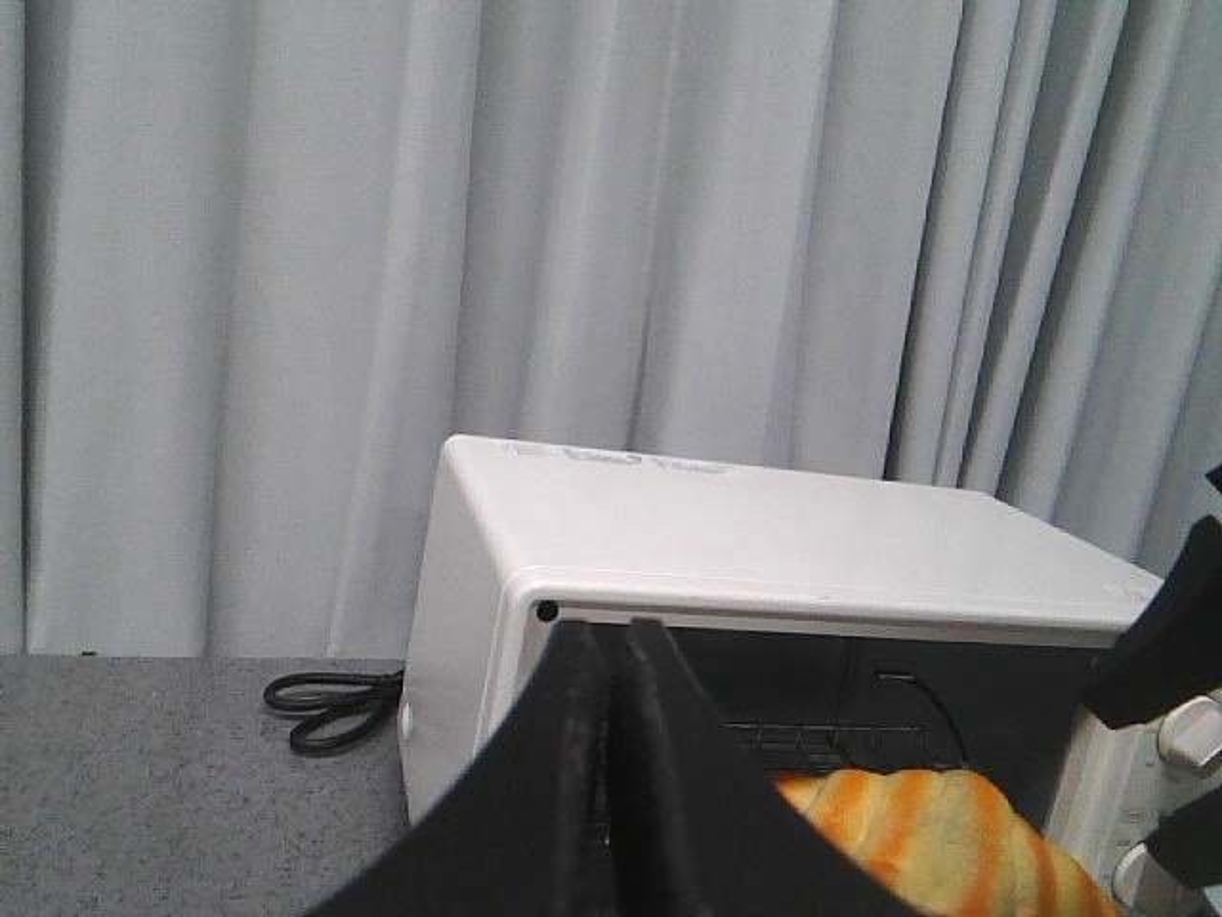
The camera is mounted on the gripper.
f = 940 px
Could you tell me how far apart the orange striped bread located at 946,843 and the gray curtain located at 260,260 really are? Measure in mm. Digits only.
511
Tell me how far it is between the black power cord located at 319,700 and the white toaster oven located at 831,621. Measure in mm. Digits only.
361
